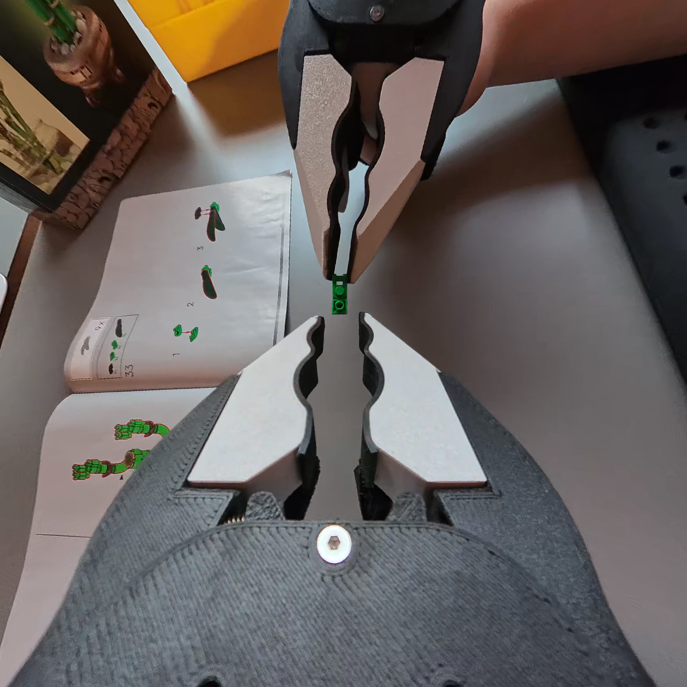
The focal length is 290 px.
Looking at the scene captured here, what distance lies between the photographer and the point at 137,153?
305mm

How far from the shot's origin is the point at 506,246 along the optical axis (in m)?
0.208

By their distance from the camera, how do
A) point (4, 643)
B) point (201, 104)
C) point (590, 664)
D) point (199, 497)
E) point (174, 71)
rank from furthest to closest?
point (174, 71)
point (201, 104)
point (4, 643)
point (199, 497)
point (590, 664)

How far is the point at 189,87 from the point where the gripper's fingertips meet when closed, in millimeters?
366

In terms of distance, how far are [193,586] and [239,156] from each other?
12.98 inches

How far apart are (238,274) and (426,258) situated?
0.492ft

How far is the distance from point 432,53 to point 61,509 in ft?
1.124

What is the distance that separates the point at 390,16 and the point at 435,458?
0.178 metres

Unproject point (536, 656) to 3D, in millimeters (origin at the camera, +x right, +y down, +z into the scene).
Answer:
(26, 42, 39)

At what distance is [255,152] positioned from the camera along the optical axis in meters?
0.277

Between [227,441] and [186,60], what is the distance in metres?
0.422

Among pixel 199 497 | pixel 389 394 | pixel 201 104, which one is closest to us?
pixel 199 497

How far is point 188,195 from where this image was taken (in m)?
0.274

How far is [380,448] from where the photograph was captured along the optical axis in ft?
0.232

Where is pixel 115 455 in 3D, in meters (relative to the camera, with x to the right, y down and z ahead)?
(-0.158, 0.077, 0.199)

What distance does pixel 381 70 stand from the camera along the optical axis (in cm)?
14.9

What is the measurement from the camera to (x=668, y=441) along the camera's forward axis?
0.158m

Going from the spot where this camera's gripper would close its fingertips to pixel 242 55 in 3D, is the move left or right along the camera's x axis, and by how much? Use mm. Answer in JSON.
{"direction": "left", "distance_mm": 109}

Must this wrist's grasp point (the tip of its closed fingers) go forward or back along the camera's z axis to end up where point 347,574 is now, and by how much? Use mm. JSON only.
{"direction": "back", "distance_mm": 106}

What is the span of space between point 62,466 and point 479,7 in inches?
13.87

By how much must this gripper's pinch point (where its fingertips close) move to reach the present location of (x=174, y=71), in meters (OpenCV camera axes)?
(-0.198, -0.305, 0.186)

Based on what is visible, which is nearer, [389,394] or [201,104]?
[389,394]

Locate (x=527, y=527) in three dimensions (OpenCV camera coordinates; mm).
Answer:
(36, 36, 56)

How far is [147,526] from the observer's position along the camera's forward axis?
5.7 centimetres

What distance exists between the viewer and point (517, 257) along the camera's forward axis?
0.204m

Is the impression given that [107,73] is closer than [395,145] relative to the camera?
No
